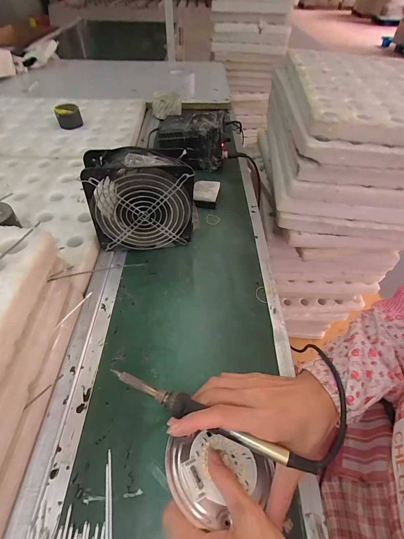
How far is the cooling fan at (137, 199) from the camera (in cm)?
42.2
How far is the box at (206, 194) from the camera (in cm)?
55.9
